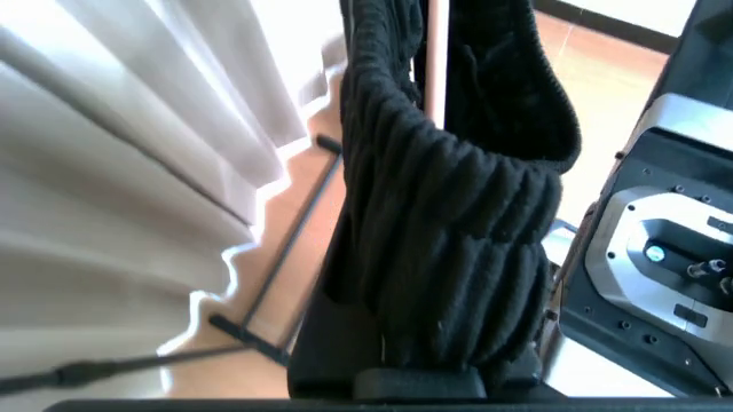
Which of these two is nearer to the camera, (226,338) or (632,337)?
(632,337)

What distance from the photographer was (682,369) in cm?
36.2

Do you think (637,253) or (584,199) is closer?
(637,253)

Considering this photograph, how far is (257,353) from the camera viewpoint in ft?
4.205

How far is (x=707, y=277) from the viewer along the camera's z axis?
385 millimetres

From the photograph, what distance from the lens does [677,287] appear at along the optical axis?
1.267 ft

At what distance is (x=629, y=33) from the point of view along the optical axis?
61.83 inches

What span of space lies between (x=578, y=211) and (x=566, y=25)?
2.919 feet

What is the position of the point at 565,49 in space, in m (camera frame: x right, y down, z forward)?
(0.884, -0.696, 1.598)

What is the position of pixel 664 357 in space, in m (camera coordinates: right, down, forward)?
(0.305, 0.150, 0.369)

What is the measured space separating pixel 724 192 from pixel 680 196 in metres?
0.048

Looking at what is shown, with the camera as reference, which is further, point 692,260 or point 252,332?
point 252,332

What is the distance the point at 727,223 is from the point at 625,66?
1499mm

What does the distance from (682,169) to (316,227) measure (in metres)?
1.113

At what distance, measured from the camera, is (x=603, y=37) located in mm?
1601

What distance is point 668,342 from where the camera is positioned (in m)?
0.372

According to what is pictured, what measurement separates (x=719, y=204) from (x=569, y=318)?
8.41 inches

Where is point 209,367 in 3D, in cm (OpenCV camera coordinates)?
(-53.2, 55.2, 127.7)

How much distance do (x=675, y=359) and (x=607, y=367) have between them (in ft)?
0.249

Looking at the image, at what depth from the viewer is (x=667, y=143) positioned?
43.1 centimetres

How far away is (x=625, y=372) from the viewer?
350 mm
